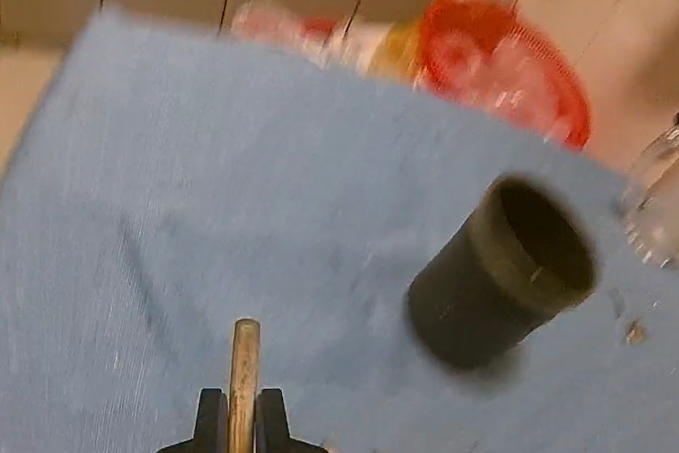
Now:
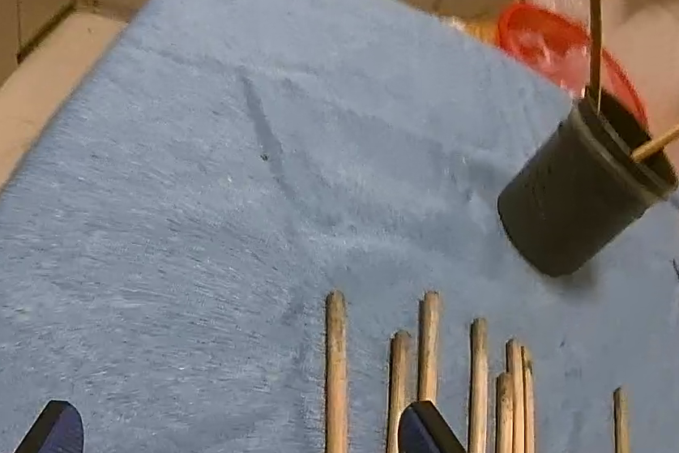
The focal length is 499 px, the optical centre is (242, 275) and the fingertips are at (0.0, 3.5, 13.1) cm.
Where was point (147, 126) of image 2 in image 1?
[31, 312]
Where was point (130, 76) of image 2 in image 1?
[10, 249]
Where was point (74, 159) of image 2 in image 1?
out of view
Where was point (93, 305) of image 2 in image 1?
out of view
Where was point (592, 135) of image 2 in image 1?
[497, 259]
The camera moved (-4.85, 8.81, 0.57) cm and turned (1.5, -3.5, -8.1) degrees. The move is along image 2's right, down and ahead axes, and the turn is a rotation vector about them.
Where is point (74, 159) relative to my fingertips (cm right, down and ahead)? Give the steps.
In image 1: out of view, so can't triangulate
Depth ≈ 22.4 cm
Right of the camera ≈ -8.0 cm
Down from the camera ≈ -5.5 cm
Offset = (right, down, depth) - fingertips = (-8.0, -5.5, 22.4) - (0.0, 3.5, 13.1) = (-8.0, -9.0, 9.3) cm
If I closed now, would that point be between the fingertips? no
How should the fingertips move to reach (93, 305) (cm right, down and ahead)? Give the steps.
In image 1: out of view, so can't triangulate
Depth ≈ 18.9 cm
Right of the camera ≈ -5.8 cm
Down from the camera ≈ 1.2 cm
Offset = (right, down, depth) - fingertips = (-5.8, 1.2, 18.9) - (0.0, 3.5, 13.1) = (-5.8, -2.3, 5.8) cm
If I closed now, would that point be between the fingertips? no
